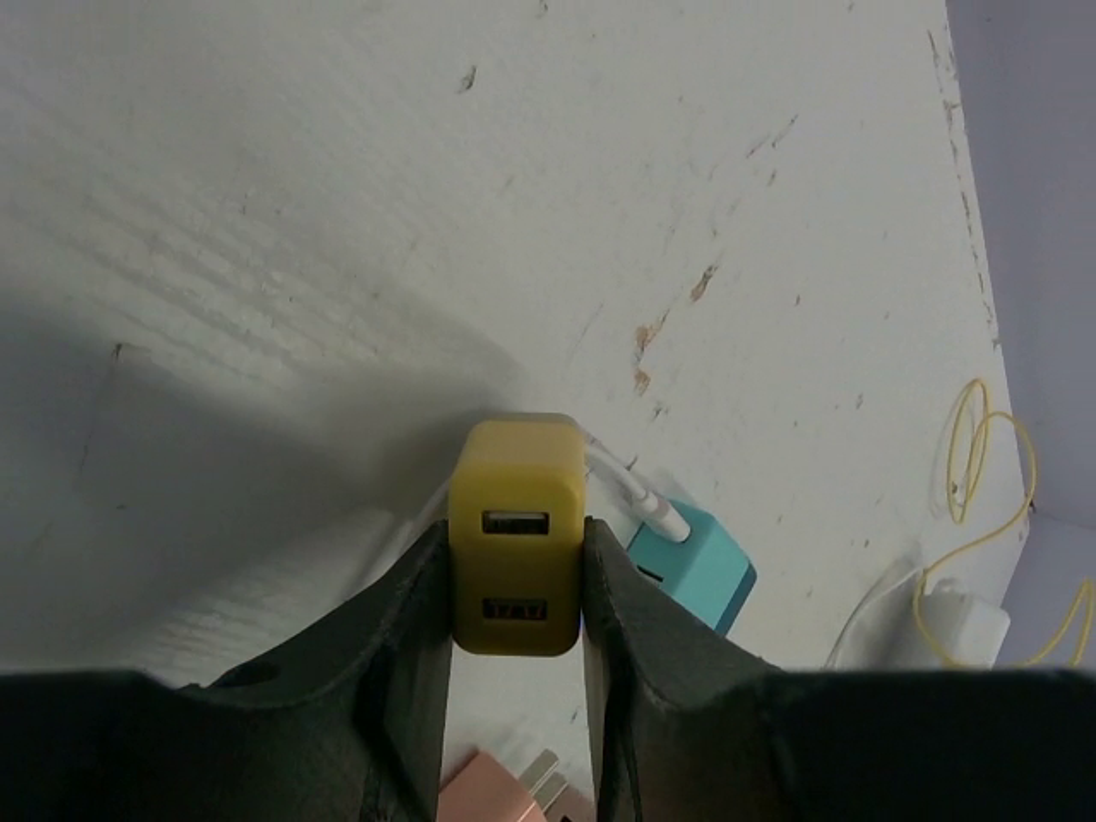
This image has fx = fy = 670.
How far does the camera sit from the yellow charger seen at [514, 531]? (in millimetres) Estimated at 122 mm.
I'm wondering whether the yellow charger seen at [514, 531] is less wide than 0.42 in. Nope
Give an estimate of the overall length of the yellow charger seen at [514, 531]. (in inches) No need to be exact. close to 2 in
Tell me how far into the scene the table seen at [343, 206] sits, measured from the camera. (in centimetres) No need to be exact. Roughly 13 cm from the viewpoint.
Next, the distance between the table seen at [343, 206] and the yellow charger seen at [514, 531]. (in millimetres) Looks like 74 mm.
